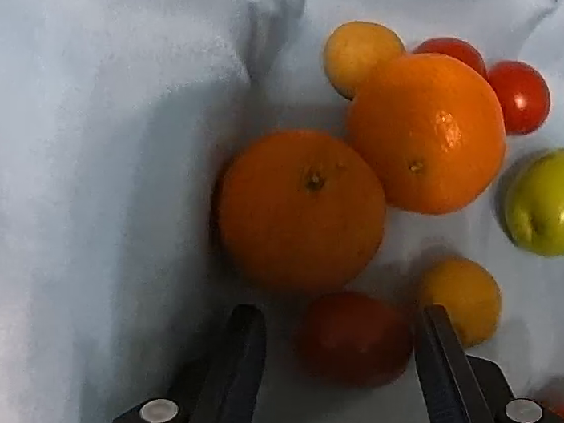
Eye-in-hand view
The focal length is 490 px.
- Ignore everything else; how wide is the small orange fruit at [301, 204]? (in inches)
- 1.6 inches.
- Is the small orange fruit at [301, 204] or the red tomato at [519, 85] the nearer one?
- The small orange fruit.
